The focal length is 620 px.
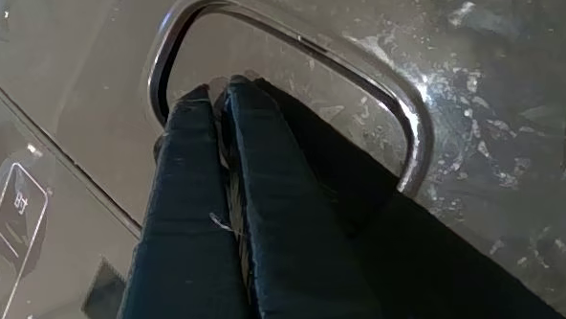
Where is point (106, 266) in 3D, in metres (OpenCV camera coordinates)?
(-0.047, 0.029, 0.161)

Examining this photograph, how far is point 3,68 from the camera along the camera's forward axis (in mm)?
198

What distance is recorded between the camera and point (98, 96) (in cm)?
17.3

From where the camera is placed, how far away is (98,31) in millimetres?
177

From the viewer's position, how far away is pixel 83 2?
18.2 centimetres

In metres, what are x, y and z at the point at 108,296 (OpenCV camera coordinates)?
(-0.046, 0.036, 0.159)

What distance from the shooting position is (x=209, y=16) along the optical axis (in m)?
0.155

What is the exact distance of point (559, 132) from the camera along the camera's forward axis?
0.108 m

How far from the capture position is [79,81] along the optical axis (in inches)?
7.02

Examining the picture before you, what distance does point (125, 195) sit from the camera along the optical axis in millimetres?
160
